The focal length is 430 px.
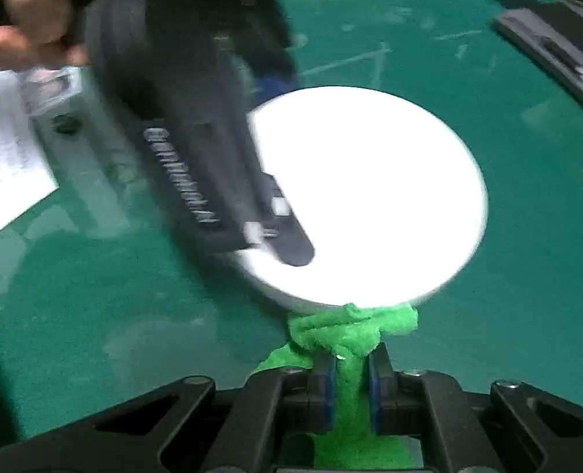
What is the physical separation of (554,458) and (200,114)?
0.11 meters

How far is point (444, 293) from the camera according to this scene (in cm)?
20.3

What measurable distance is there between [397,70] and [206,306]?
21.0 cm

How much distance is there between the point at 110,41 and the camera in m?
0.10

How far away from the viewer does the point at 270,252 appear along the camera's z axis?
16.6cm

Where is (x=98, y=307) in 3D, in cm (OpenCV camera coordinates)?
(-10.0, 3.5, 20.3)

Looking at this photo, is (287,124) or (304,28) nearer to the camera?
(287,124)

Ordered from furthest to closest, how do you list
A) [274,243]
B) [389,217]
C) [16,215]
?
[16,215]
[389,217]
[274,243]

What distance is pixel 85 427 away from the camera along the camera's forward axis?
6.7cm

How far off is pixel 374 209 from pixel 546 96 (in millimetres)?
209

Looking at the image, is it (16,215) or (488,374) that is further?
(16,215)

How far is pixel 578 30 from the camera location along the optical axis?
12.38 inches

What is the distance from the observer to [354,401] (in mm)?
124

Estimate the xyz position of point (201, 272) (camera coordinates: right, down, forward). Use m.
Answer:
(-0.045, 0.017, 0.212)

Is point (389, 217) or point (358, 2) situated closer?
point (389, 217)

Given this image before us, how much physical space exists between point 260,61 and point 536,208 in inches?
7.02

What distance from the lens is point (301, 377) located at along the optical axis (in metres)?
0.10

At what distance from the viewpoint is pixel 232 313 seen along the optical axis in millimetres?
200

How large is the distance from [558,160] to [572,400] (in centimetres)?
16.2

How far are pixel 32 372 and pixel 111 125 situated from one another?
0.16m

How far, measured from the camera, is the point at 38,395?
179 millimetres

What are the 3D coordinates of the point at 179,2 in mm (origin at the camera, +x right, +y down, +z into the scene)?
(-35, -68, 110)

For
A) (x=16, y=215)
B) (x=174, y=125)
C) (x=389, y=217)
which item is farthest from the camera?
(x=16, y=215)
